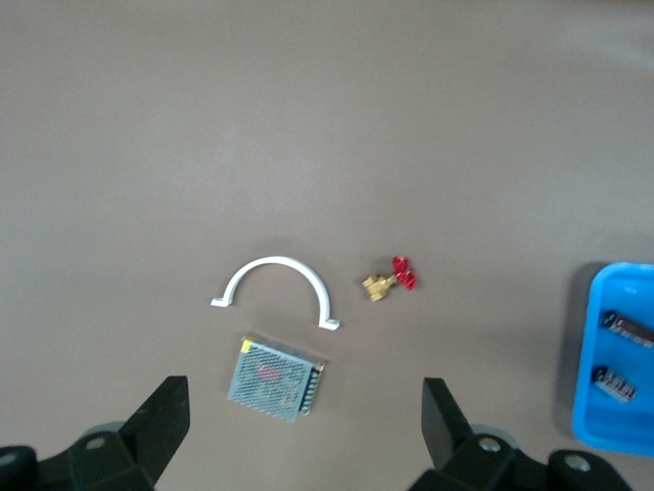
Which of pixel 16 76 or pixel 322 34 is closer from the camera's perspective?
pixel 322 34

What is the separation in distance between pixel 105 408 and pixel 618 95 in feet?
3.054

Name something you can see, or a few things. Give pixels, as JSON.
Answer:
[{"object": "mesh-covered power supply", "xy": [274, 377]}]

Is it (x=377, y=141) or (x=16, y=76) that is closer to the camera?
(x=377, y=141)

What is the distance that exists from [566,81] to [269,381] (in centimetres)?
60.9

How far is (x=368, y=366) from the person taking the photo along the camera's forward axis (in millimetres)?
614

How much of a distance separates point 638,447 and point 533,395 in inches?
5.63

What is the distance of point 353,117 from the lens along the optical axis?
589 mm

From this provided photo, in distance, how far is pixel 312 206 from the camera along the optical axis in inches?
23.89

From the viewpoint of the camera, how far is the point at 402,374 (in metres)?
0.608

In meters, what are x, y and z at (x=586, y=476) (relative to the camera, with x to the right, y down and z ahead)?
(0.059, 0.052, 0.091)

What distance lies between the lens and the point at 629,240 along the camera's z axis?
555 millimetres

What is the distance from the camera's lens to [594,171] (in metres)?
0.553

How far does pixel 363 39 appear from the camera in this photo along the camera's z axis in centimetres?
58.0

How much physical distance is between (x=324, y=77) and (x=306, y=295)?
0.331m

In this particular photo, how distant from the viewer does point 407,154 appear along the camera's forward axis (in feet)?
1.915

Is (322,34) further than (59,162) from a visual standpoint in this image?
No

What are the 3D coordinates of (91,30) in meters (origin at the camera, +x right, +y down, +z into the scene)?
(-0.382, -0.351, 0.628)
